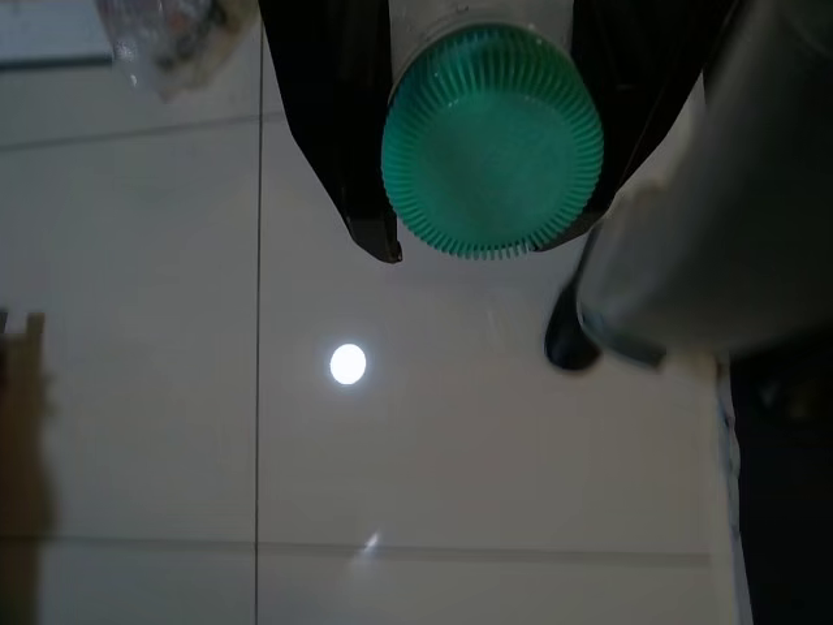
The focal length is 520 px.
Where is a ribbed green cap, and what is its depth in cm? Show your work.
Pixel: (492, 139)
Opposite edges: (383, 140), (603, 140)
Apparent span = 603 - 383 = 220 px
Real span ≈ 3.0 cm
Distance from the camera = focal length · real span / apparent span = 520 · 3.0 / 220 = 7.1 cm
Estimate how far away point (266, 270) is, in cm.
61.1
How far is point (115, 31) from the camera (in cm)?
60.9
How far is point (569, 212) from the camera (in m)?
0.075
